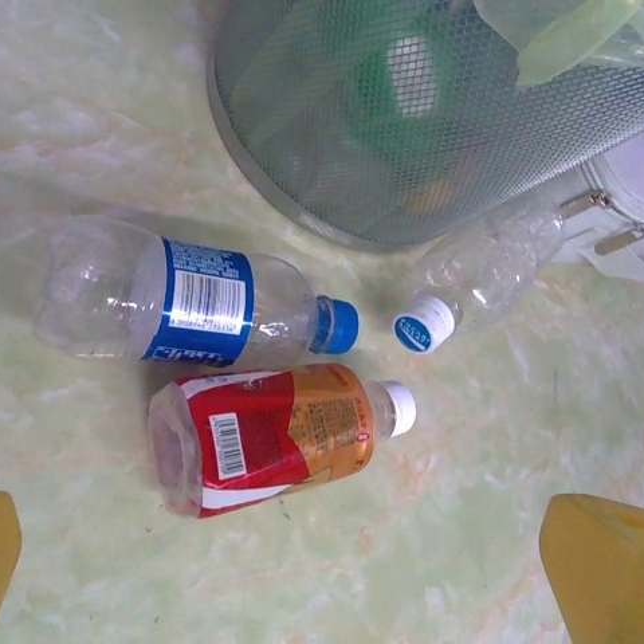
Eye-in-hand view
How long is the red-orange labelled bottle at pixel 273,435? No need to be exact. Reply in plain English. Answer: I'd put the red-orange labelled bottle at pixel 273,435 at 5 inches.
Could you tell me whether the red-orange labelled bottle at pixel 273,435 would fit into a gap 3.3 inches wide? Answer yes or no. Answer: yes
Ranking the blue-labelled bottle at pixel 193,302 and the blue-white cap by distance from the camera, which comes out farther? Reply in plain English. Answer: My answer is the blue-white cap.
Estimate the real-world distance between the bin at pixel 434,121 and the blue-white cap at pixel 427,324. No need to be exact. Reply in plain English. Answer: About 4 inches.
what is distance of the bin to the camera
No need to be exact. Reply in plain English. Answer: 9 inches or so.
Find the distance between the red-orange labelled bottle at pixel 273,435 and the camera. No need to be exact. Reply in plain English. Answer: Its depth is about 9 inches.
